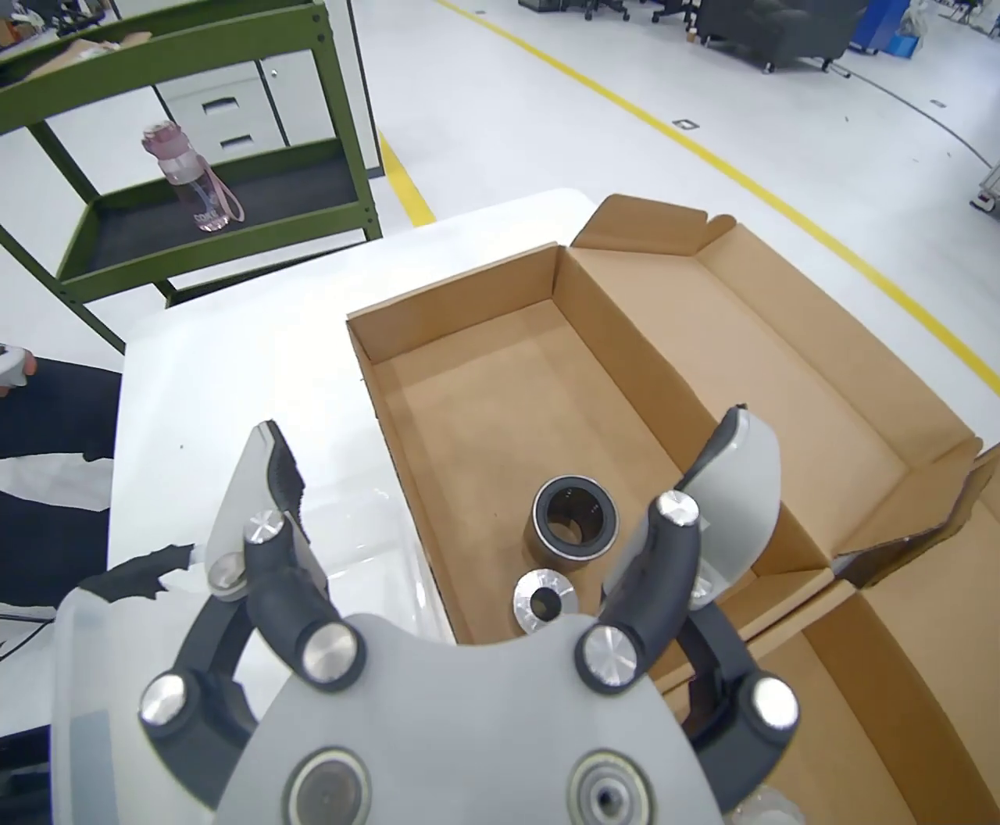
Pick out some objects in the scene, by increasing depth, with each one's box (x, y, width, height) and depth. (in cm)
1. silver metal ring: [512, 569, 67, 65], 21.5 cm
2. silver metal ring: [524, 475, 96, 98], 25.2 cm
3. brown cardboard box: [348, 196, 632, 447], 32.8 cm
4. pink water bottle: [142, 121, 103, 111], 78.4 cm
5. green metal cart: [0, 0, 381, 352], 79.3 cm
6. white drawer cabinet: [165, 73, 119, 90], 135.2 cm
7. black sofa: [695, 0, 172, 73], 188.9 cm

